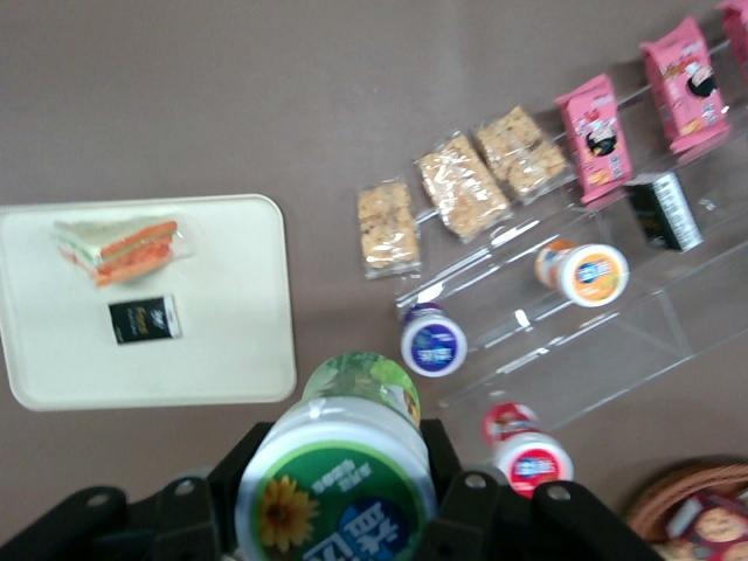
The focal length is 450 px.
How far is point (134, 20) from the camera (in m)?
0.53
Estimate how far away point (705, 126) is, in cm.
47.2
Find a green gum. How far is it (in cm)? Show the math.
Pixel: (339, 472)
Edge pixels: (253, 456), (428, 456)
Apparent span = 428 - 253 = 175 px
Real span ≈ 4.7 cm
Distance = focal length · real span / apparent span = 450 · 4.7 / 175 = 12.1 cm
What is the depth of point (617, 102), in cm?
52.8
